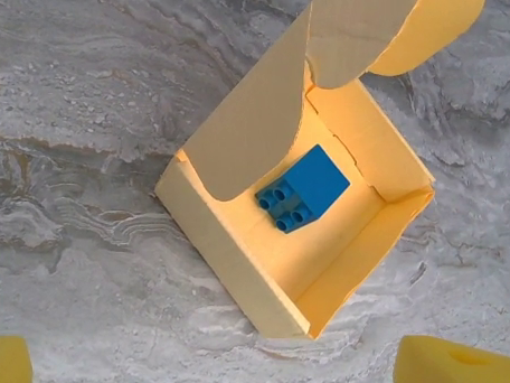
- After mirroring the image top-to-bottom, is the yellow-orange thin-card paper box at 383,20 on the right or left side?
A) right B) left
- A) right
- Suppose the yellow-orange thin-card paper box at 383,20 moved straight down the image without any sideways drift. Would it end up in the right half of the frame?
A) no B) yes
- B) yes
